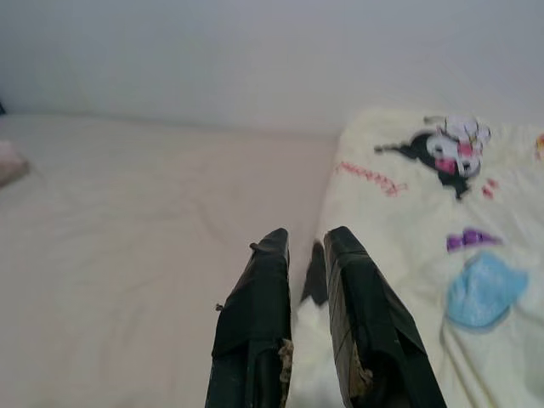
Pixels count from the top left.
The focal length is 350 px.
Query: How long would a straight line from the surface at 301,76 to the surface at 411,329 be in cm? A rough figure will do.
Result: 85cm
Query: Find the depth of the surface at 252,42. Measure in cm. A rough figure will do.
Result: 84cm
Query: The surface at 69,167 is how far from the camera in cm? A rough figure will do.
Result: 89cm
